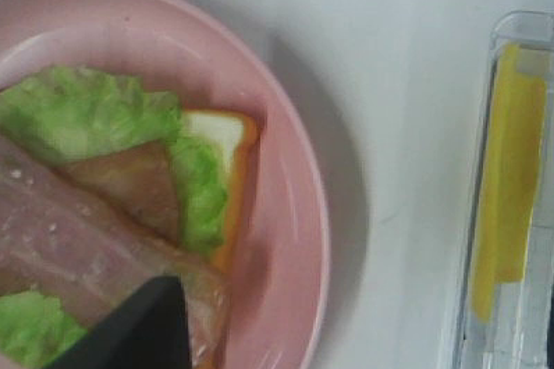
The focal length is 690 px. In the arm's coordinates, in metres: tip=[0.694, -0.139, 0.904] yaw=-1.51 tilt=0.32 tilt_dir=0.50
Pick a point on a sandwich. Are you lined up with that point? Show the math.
Sandwich: at (78, 205)
Spot straight below the gripper: (402, 181)
Error right in the image ≈ -0.122 m
Error up in the image ≈ -0.008 m
Image right, in the arm's axes = (cos(yaw), sin(yaw)) = (cos(-1.51), sin(-1.51)) = (0.061, -0.998)
Image up, in the arm's axes = (-sin(yaw), cos(yaw)) = (0.998, 0.061)
Move = error right · image right + error up · image up = -0.122 · (0.061, -0.998) + (-0.008) · (0.998, 0.061) = (-0.015, 0.121) m
New position = tip + move = (0.694, -0.139) + (-0.015, 0.121) = (0.679, -0.018) m
Distance to move = √((-0.015)² + 0.121²) = 0.122 m
Lined up (within 0.02 m)? 0.122 ≥ 0.02, so no
